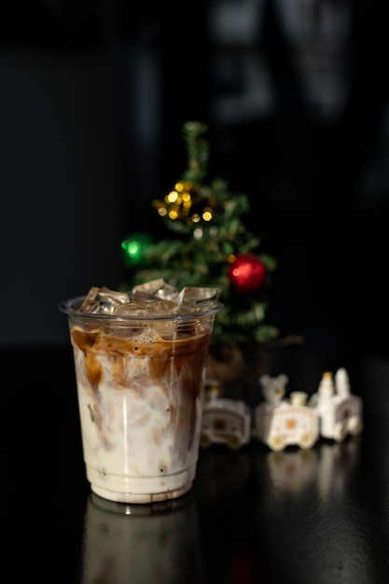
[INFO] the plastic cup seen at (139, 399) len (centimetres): 11.7
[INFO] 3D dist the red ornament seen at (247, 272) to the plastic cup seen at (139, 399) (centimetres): 17.0
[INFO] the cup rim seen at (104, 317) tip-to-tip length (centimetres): 10.4
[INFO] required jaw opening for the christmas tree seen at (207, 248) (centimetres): 10.3
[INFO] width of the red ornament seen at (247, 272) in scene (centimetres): 2.7
